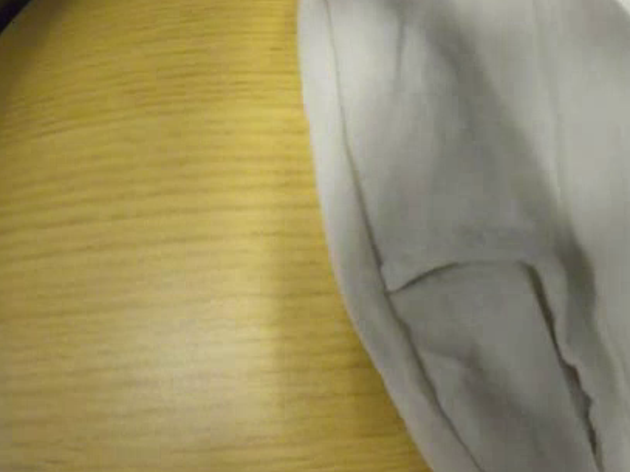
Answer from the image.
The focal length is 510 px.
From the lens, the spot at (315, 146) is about 12 centimeters away.
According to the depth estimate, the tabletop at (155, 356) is 11 centimeters from the camera.
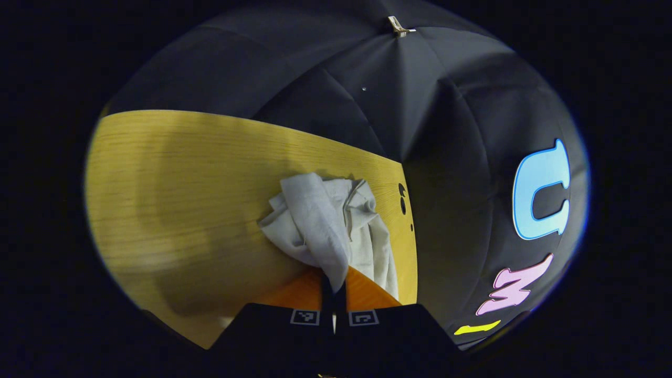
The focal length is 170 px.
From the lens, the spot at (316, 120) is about 58 centimeters away.
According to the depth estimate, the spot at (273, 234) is 11 centimeters from the camera.
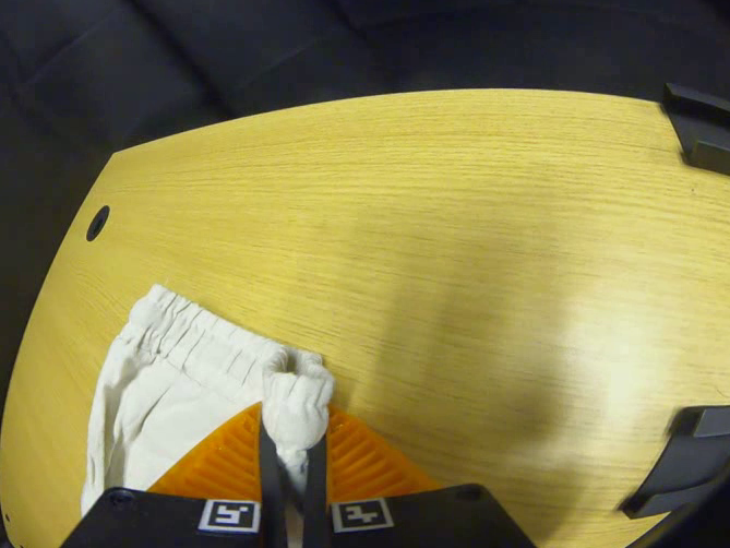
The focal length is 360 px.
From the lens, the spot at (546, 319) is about 12 centimeters away.
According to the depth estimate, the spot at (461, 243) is 15 centimeters from the camera.
